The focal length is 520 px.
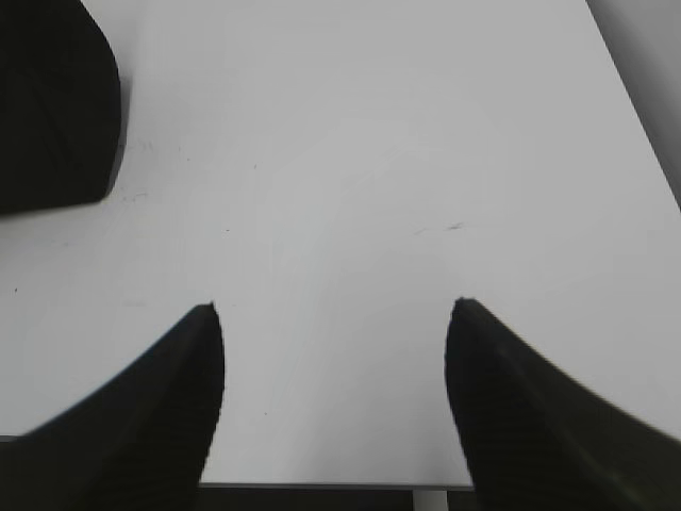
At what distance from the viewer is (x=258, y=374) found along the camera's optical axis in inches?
13.25

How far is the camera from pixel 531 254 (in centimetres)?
37.6

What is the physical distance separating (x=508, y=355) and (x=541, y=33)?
493 millimetres

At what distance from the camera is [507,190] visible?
408 millimetres

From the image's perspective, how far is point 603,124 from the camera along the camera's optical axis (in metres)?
0.442

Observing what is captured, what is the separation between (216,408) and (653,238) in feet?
1.212

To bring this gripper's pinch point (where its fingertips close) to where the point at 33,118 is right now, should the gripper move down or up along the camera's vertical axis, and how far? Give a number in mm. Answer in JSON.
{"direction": "up", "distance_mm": 104}

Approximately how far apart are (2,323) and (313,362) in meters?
0.217

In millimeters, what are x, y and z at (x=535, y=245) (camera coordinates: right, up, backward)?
(140, -7, -381)

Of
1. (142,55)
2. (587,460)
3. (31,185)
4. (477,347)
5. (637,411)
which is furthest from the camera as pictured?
(142,55)

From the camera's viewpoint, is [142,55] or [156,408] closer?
[156,408]

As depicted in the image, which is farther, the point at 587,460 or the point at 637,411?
the point at 637,411

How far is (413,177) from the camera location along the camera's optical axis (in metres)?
0.417

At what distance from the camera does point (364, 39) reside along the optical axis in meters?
0.509

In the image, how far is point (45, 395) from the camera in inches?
13.18

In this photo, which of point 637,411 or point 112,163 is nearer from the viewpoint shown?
point 637,411

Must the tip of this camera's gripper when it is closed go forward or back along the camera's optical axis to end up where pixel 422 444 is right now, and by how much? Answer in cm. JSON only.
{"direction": "forward", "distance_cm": 19.1}

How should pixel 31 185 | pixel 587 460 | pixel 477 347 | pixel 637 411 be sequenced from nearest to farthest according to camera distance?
pixel 587 460
pixel 477 347
pixel 637 411
pixel 31 185

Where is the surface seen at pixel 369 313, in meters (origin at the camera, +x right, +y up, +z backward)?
(0.018, -0.053, -0.356)

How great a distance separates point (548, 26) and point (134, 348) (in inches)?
18.42

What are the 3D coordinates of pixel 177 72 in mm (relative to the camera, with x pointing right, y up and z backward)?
(-154, 152, -490)

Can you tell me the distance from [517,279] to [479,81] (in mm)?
201

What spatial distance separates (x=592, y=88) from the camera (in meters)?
0.465

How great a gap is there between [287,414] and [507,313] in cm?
15.9

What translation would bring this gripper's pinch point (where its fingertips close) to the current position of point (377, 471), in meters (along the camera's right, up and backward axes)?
(0.021, -0.111, -0.184)

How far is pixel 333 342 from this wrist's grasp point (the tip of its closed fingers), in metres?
0.230

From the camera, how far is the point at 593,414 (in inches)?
2.98
